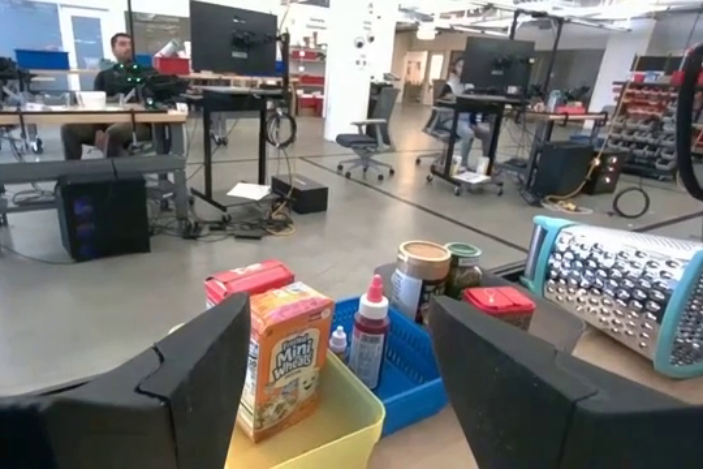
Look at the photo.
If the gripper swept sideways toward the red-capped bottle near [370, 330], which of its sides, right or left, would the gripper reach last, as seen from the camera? right
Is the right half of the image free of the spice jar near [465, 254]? no
